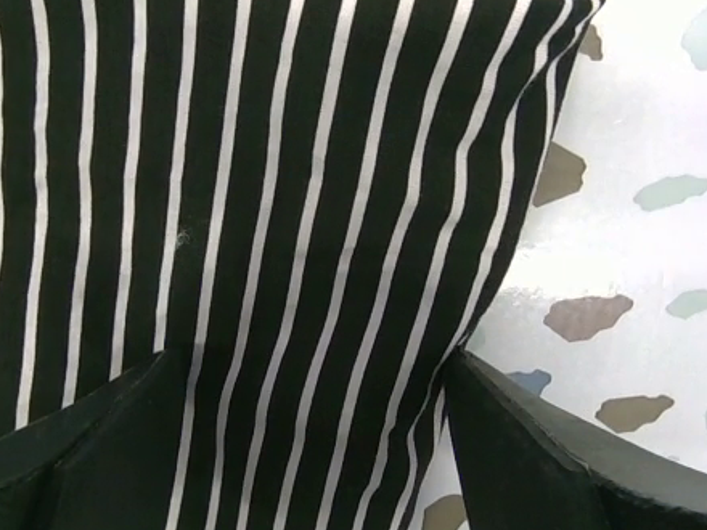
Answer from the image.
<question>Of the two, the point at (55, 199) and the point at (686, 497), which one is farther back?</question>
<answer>point at (55, 199)</answer>
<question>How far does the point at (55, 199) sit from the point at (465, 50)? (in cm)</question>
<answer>9.4</answer>
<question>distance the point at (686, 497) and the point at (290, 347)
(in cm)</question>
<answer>9.5</answer>
